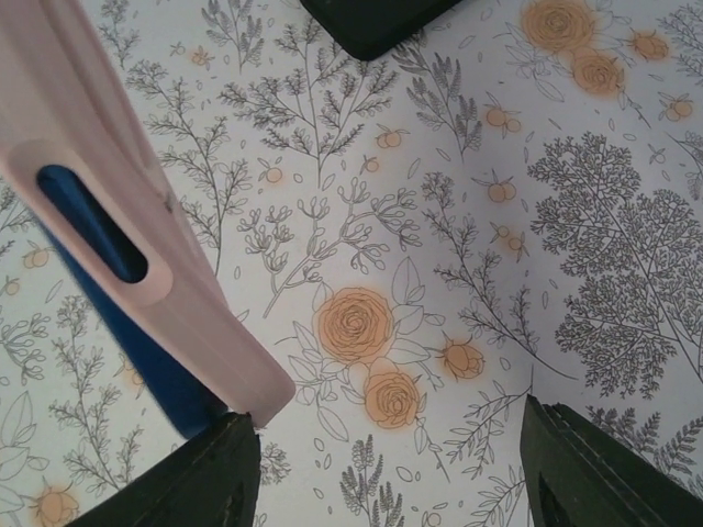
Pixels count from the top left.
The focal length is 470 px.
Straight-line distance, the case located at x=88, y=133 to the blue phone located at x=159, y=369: 43 millimetres.
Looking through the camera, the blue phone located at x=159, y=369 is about 90 millimetres away.
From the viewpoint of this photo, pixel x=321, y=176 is 266 millimetres away.
